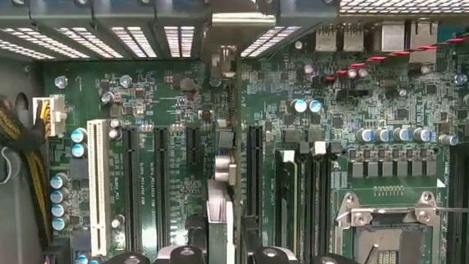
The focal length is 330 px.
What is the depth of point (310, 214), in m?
0.222
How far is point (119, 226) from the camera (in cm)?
21.4
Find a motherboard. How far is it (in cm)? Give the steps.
Location: (341, 159)
Edge pixels: (48, 153), (449, 170)
Span in pixels = sqrt((449 - 48)**2 + (170 - 153)**2) = 401 px
Real span ~ 27.5 cm
Distance = focal length * real span / span in pixels = 330 * 27.5 / 401 = 22.6 cm
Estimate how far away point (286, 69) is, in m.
0.219
